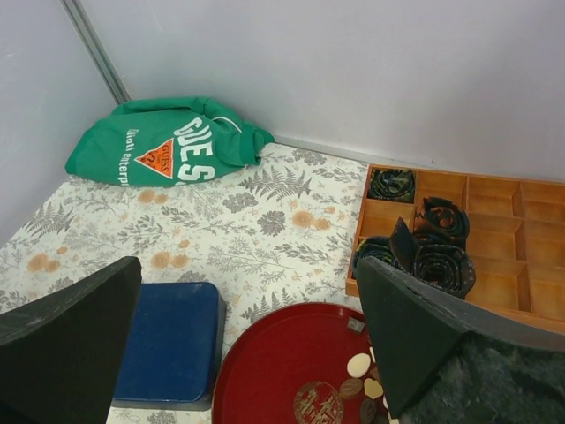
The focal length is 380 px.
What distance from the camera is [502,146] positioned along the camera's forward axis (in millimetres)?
702

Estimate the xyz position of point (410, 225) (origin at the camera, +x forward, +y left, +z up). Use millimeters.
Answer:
(684, -222, -24)

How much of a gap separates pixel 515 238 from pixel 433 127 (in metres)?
0.238

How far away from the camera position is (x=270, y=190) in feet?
2.654

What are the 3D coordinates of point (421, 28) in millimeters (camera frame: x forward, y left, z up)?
(605, -212, 281)

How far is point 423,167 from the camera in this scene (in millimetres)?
809

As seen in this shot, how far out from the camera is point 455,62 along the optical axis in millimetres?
623

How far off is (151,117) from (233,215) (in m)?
0.362

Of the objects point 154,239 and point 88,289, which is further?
point 154,239

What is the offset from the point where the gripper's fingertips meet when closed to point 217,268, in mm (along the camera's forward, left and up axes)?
(558, 109, -87)

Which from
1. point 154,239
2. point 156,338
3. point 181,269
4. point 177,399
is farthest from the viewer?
point 154,239

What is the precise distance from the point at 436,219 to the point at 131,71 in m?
0.806

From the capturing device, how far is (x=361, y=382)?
0.548 meters

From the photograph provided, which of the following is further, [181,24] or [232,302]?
[181,24]

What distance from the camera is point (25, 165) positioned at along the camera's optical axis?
0.852 meters

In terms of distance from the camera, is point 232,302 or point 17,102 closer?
point 232,302

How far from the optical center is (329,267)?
68.4cm

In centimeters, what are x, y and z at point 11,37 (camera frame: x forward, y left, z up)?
(75.3, 56.9, 36.7)

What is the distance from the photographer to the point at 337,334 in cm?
60.5

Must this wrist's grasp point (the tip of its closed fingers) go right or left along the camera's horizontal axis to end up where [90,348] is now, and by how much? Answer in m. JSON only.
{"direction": "left", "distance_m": 0.039}

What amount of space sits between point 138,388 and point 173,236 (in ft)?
1.027

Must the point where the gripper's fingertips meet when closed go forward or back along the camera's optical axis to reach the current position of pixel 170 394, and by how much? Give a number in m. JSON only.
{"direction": "forward", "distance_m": 0.367}

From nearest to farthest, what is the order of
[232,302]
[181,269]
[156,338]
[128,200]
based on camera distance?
[156,338]
[232,302]
[181,269]
[128,200]

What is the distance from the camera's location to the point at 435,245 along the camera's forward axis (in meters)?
0.608

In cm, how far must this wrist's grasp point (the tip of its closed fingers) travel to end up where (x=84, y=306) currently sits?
6.6

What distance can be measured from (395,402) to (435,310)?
0.040 meters

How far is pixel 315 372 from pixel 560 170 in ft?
1.786
